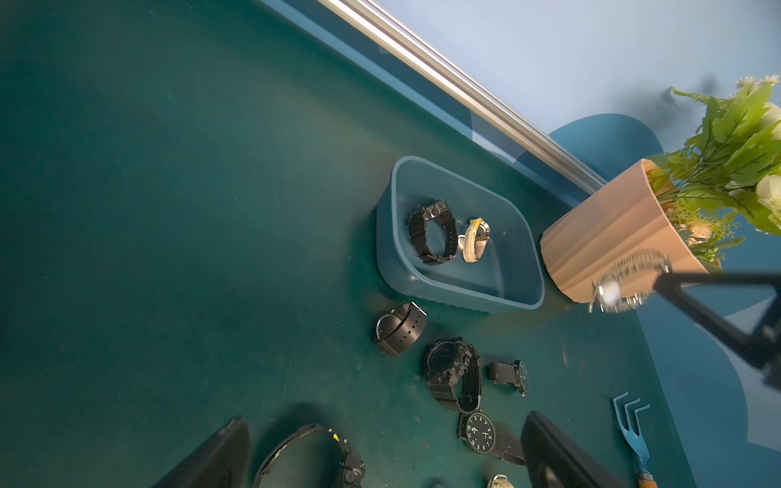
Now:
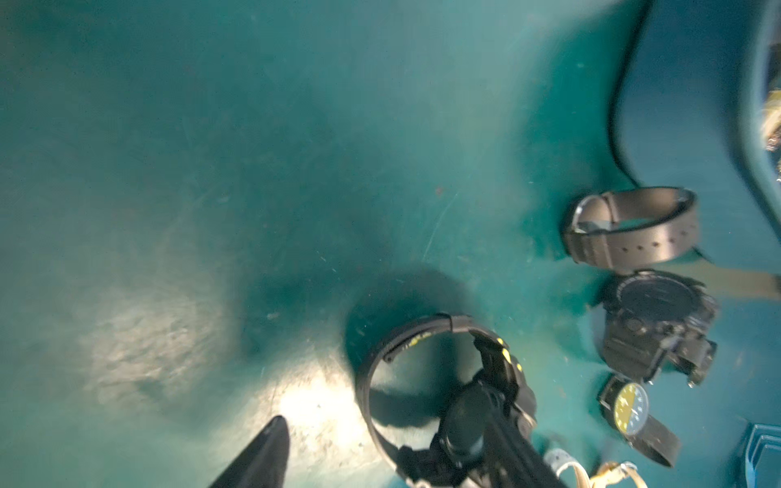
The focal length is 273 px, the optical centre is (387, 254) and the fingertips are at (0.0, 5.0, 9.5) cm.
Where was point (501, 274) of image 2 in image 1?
[342, 385]
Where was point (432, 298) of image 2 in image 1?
[297, 421]
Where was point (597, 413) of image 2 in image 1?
[464, 447]
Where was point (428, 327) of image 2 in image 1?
[285, 442]
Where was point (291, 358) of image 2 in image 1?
out of view
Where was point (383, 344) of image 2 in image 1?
[262, 465]
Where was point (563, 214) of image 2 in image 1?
[371, 332]
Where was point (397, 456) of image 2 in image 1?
out of view
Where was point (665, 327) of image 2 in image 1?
[446, 373]
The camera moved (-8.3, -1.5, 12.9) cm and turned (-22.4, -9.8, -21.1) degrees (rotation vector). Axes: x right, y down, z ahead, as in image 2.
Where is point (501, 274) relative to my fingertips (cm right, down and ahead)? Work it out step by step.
In image 1: (342, 385)
Lens distortion: small
Corrected for the turn = (342, 385) rotated by (22.4, 9.8, 21.1) degrees = (370, 256)
Disparity in x = 370 - 501 = -131 px
Pixels from centre = 370 - 387 = -17 px
Depth = (focal length × move right - pixels from centre × move ahead) / disparity = (273 × (-8.3) - (-17) × 12.9) / (-131) = (-2265.9 - (-219.3)) / (-131) = -2046.6 / (-131) = 15.6 cm
Right of the camera = (x - centre x) × depth / focal length = (501 - 387) × 15.6 / 273 = 6.5 cm
Down from the camera = (y - centre y) × depth / focal length = (274 - 254) × 15.6 / 273 = 1.1 cm
Offset = (right, down, depth) - fingertips = (6.5, 1.1, 15.6) - (0.0, 5.0, 9.5) = (6.5, -3.9, 6.1) cm
Between the fingers? no
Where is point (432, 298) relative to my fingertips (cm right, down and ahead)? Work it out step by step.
In image 1: (297, 421)
Lens distortion: small
Corrected for the turn = (297, 421) rotated by (22.4, 9.8, 21.1) degrees = (326, 268)
Disparity in x = 326 - 432 = -106 px
Pixels from centre = 326 - 387 = -61 px
Depth = (focal length × move right - pixels from centre × move ahead) / disparity = (273 × (-8.3) - (-61) × 12.9) / (-106) = (-2265.9 - (-786.9)) / (-106) = -1479 / (-106) = 14.0 cm
Right of the camera ≈ 2.3 cm
Down from the camera ≈ 2.1 cm
Offset = (right, down, depth) - fingertips = (2.3, 2.1, 14.0) - (0.0, 5.0, 9.5) = (2.3, -2.9, 4.5) cm
Between the fingers? no
